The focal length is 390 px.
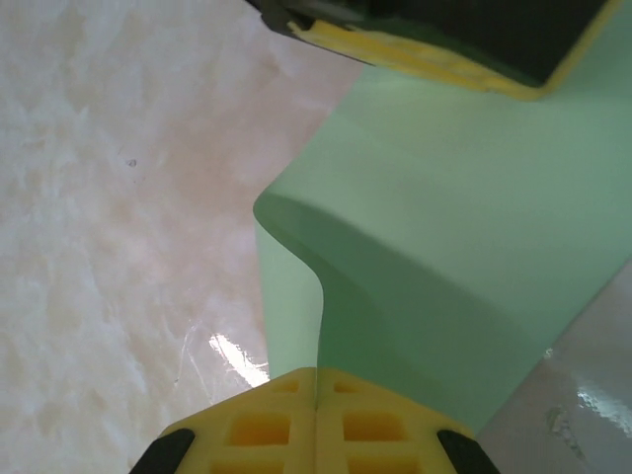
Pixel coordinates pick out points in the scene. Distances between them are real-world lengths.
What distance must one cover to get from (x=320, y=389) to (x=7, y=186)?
8.02 inches

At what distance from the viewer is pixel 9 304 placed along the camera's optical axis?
182 mm

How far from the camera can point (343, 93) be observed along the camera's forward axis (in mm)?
134

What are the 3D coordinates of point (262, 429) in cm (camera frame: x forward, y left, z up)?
(7.1, 1.0, -3.5)

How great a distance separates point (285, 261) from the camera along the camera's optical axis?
0.437 feet

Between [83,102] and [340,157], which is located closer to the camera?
[340,157]

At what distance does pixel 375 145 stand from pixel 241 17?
8.2 centimetres

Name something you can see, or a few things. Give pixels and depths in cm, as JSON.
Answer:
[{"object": "sheet", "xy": [445, 217], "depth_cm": 11.6}]

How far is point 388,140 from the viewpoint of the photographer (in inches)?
4.95

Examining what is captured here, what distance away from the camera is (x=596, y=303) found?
0.328 feet

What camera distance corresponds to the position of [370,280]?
0.122 metres

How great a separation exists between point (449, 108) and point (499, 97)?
0.014 metres

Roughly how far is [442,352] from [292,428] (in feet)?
0.204

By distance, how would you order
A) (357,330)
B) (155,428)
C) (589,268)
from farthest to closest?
(155,428)
(357,330)
(589,268)

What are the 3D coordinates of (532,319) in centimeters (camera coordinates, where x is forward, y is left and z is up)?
(10.5, -5.9, -2.1)

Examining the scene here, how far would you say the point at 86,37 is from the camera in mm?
188

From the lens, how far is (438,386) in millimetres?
111

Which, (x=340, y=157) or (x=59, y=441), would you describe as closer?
(x=340, y=157)
